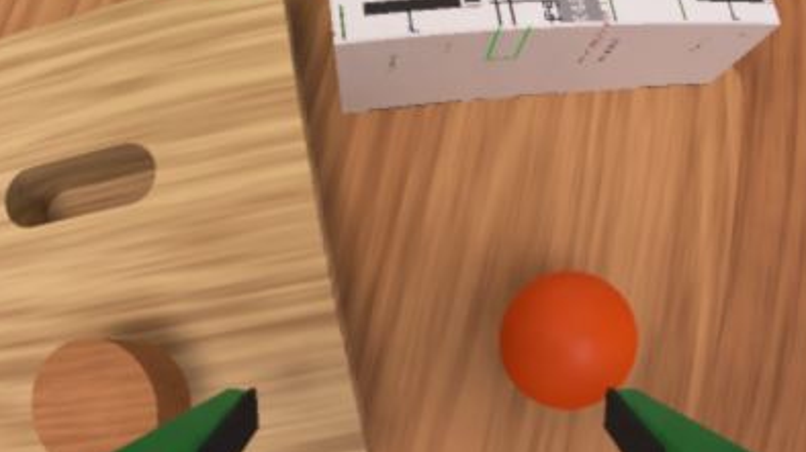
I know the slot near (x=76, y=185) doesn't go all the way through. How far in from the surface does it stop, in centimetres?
approximately 3.0cm

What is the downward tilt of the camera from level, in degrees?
approximately 79 deg

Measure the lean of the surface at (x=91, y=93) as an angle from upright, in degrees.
approximately 90 deg

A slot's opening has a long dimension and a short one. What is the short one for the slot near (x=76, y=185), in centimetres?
approximately 1.9cm

